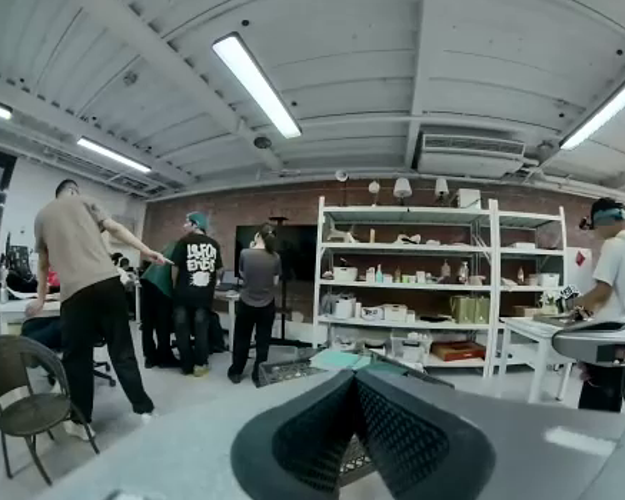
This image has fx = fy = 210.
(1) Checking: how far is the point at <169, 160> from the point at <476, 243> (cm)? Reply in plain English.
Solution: The Euclidean distance from the point at <169, 160> to the point at <476, 243> measures 498 cm.
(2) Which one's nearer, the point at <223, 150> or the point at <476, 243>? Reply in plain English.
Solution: The nearer to the camera, of the point at <223, 150> and the point at <476, 243>, is the point at <476, 243>.
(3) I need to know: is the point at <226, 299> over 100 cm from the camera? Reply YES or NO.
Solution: YES
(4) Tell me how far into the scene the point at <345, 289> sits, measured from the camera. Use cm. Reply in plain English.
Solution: Along the camera's viewing axis, the point at <345, 289> is 286 cm out.
